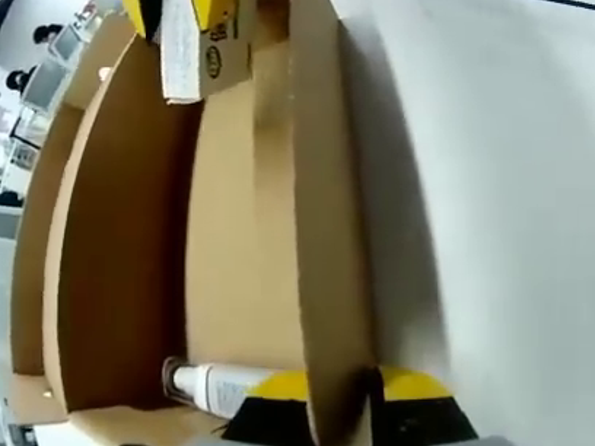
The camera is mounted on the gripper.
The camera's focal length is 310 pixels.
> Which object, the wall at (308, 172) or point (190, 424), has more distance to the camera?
point (190, 424)
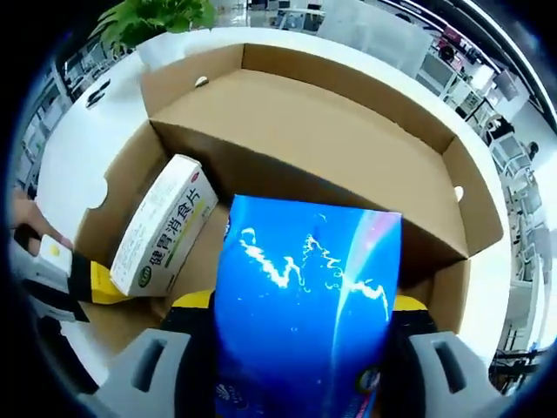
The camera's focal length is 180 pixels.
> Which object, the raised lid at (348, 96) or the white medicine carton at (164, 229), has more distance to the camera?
the raised lid
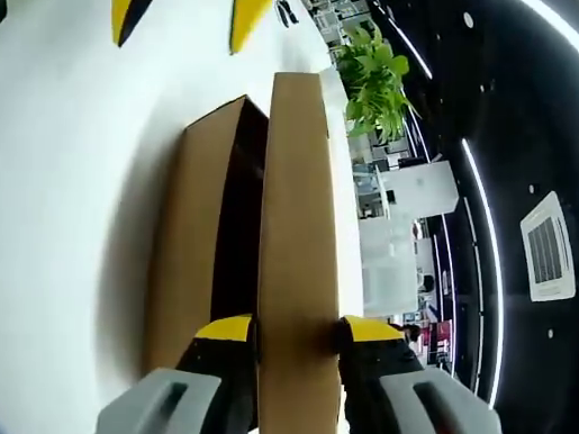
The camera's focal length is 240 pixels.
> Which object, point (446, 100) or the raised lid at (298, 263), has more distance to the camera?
point (446, 100)
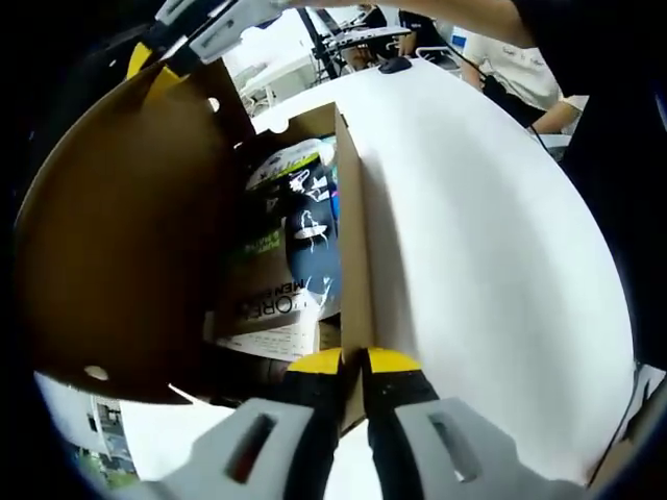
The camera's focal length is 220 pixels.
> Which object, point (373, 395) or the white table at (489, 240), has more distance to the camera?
the white table at (489, 240)
